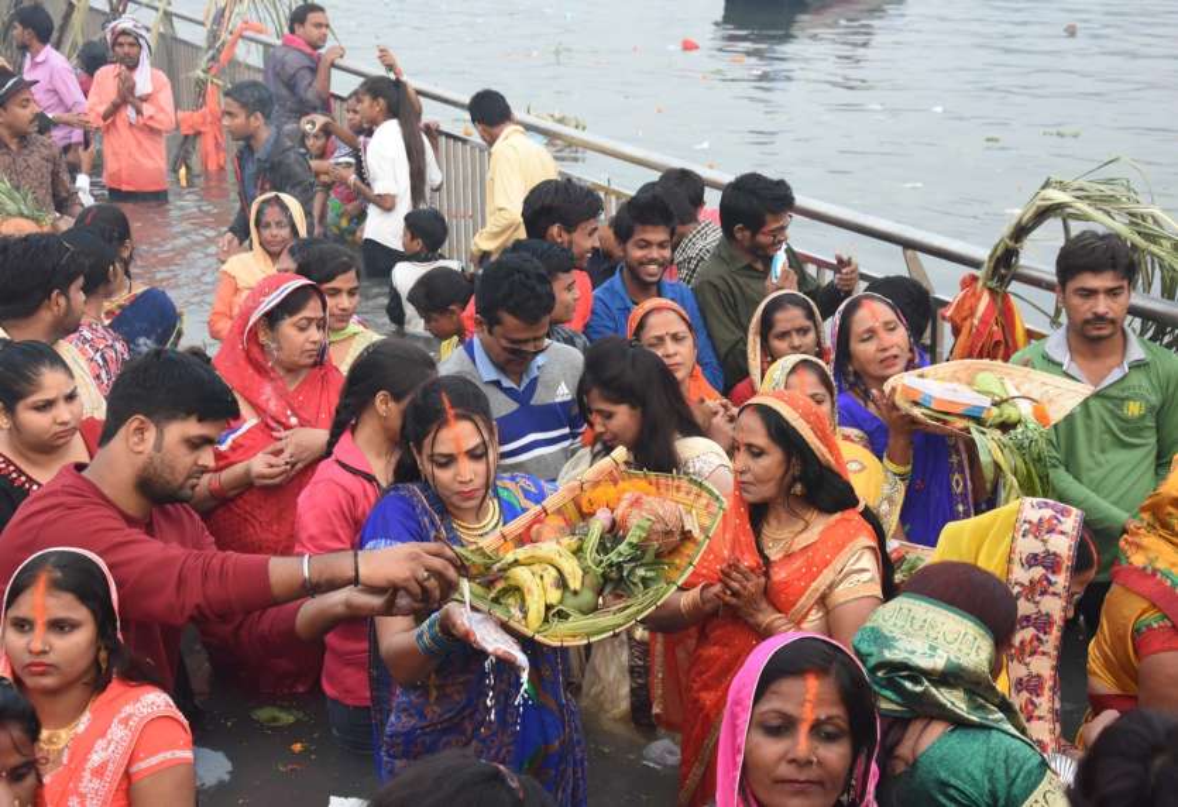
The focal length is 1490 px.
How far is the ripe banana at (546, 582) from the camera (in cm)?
341.2
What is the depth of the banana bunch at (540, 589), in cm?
340.4
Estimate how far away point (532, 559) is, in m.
3.445
